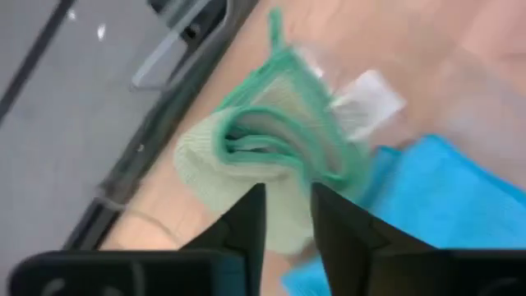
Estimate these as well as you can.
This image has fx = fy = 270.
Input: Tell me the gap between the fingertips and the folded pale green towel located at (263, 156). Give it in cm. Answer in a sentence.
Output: The distance separating the folded pale green towel located at (263, 156) from the fingertips is 2.5 centimetres.
